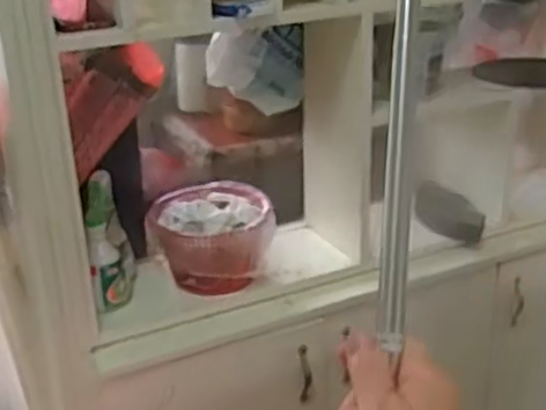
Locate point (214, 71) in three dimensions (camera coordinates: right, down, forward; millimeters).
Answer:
(-113, -258, 1494)

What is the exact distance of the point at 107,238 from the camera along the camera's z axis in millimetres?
1325

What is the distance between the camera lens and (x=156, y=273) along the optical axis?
4.800 ft

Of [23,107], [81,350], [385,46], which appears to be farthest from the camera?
[385,46]

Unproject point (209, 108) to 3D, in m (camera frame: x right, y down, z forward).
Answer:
(-0.232, -0.356, 2.853)

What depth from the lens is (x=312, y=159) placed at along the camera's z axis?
1603 mm

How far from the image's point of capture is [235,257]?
137.2cm

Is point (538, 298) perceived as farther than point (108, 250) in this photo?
Yes

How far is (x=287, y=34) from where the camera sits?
58.69 inches

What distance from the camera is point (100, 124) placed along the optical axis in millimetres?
1396

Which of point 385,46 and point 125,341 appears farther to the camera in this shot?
point 385,46

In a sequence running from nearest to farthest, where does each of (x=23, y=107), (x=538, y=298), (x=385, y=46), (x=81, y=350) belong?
1. (x=23, y=107)
2. (x=81, y=350)
3. (x=385, y=46)
4. (x=538, y=298)

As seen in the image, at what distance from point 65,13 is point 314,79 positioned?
19.58 inches

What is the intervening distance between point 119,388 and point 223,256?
0.935 ft

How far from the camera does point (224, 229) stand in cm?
133.4

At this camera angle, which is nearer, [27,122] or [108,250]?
[27,122]

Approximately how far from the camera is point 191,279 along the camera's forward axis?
1.375 meters

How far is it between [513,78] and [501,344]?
680 millimetres

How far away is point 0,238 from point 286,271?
530mm

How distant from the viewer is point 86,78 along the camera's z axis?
1340 millimetres

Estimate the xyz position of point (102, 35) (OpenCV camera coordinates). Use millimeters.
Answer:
(-250, -248, 1130)

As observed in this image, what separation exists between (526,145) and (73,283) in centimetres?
126.7

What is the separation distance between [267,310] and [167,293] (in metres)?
0.187
